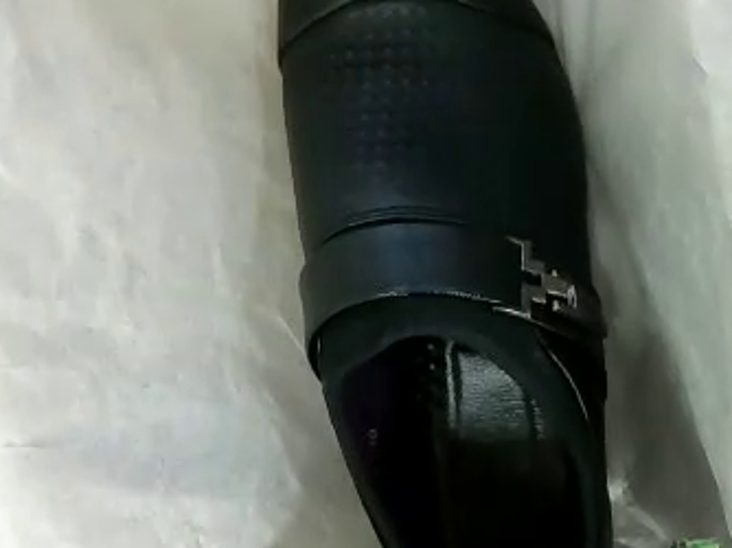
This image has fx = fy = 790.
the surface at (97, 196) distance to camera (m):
0.229
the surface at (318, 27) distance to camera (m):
0.227
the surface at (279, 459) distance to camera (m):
0.260
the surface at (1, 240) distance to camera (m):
0.205
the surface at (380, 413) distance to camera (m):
0.213
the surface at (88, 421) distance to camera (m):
0.221
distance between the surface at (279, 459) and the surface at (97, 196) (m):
0.104
